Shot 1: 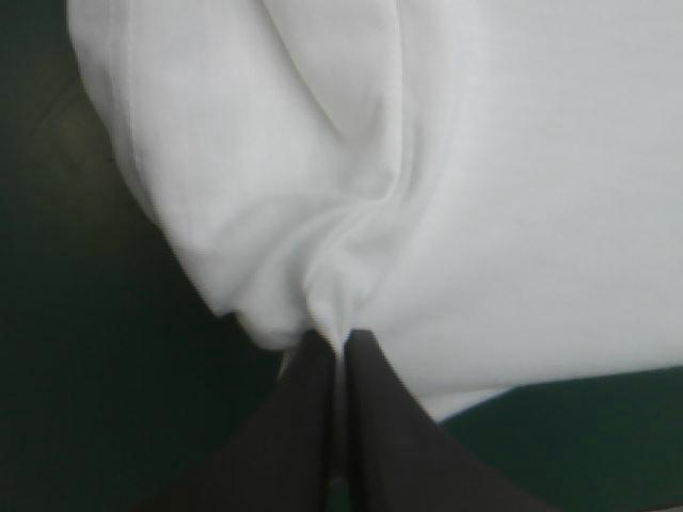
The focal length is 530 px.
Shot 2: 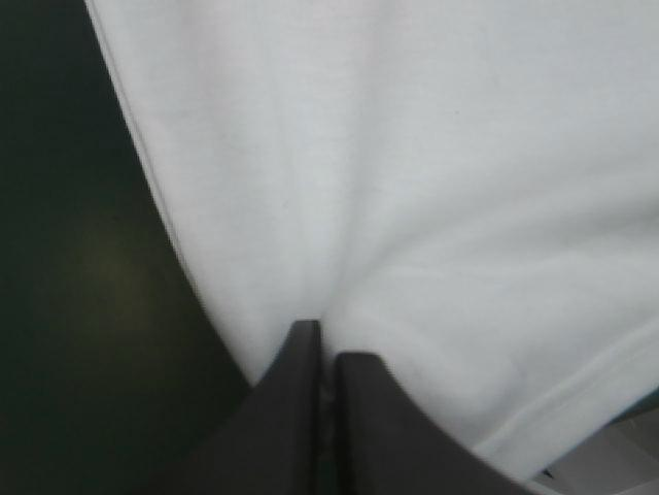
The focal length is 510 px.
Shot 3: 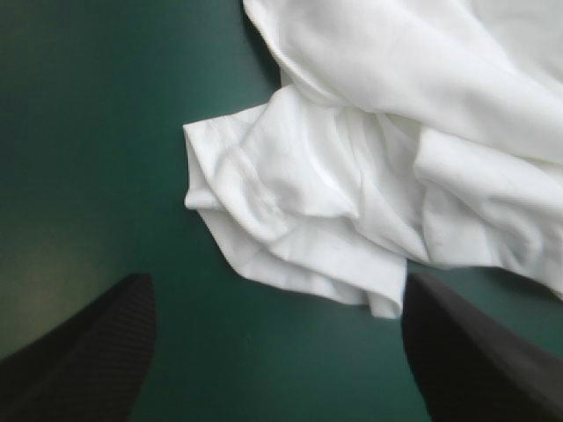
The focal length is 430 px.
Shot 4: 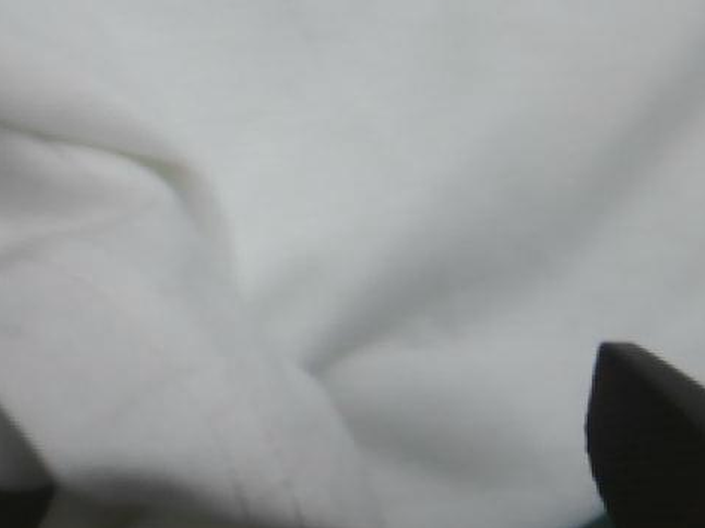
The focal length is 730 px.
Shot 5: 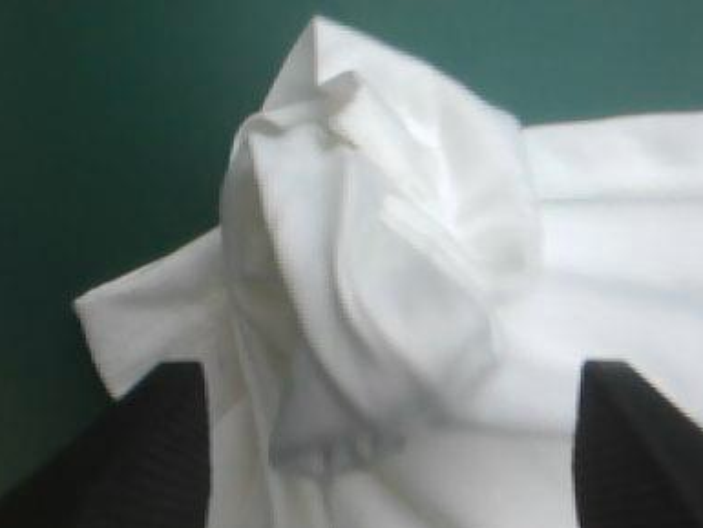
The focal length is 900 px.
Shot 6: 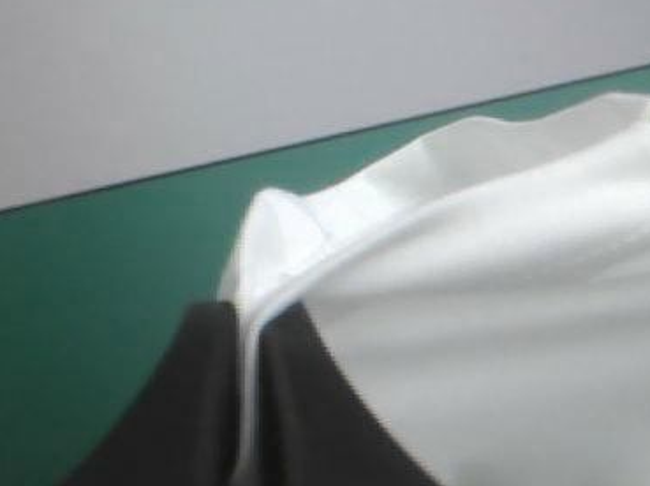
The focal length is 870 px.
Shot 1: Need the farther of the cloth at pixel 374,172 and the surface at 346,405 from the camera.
The cloth at pixel 374,172.
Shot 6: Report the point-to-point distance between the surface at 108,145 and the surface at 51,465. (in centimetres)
About 13.6 centimeters apart.
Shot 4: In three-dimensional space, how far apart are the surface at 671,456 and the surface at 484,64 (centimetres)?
Around 12.1 centimeters.
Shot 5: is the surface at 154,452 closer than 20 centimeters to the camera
yes
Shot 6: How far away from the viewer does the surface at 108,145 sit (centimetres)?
Estimated at 37.4 centimeters.
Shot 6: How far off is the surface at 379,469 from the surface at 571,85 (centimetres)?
About 35.7 centimeters, straight-line.
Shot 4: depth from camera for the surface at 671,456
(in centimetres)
I'd estimate 9.9 centimeters.
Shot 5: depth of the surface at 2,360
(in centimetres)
Roughly 24.2 centimeters from the viewpoint.
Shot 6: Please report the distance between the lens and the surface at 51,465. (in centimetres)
30.8 centimeters, roughly.
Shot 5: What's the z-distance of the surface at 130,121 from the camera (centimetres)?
Roughly 24.6 centimeters from the viewpoint.
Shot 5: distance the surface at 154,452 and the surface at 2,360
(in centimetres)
Close to 16.0 centimeters.
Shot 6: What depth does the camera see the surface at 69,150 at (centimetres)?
Roughly 37.2 centimeters from the viewpoint.
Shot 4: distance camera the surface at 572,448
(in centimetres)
The surface at 572,448 sits about 20.6 centimeters away.
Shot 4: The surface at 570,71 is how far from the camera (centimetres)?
About 20.2 centimeters.
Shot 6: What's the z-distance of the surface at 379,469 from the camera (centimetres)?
Roughly 8.1 centimeters from the viewpoint.
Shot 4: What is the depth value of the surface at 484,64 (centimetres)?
19.2 centimeters from the camera.
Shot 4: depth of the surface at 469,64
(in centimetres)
It's about 19.1 centimeters away.
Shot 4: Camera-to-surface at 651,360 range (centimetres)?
Somewhere near 11.2 centimeters.
